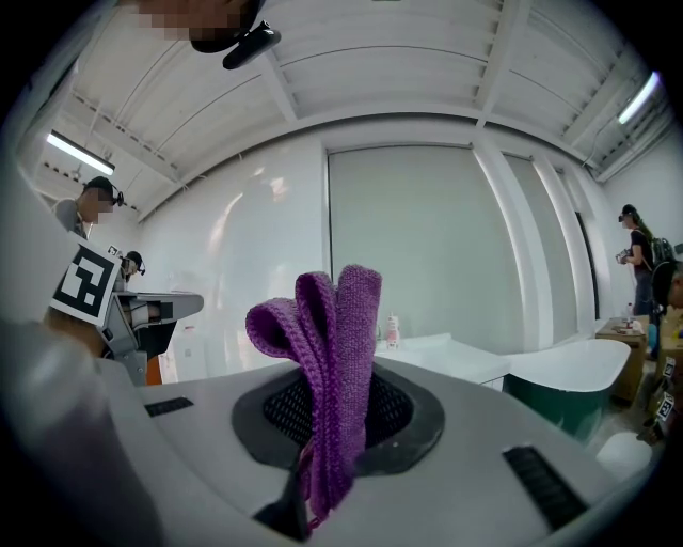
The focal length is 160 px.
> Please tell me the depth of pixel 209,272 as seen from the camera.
about 1.23m
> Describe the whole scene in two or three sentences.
A wide-angle camera looks across a grey surface, with a folded purple cloth upright in the middle of the view. Behind it is a bright white room with large frosted panels, tube lights on the ceiling and a dark green tub with a white rim on the right. People wearing headgear are on the left and right, and black-and-white square markers can be seen on both sides.
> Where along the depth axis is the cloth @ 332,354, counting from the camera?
about 0.07m
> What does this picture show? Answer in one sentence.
A folded purple cloth stands upright in front of a grey surface with a black mesh patch, in a white room with a few people wearing headgear in the background.
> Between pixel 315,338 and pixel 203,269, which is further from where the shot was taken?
pixel 203,269
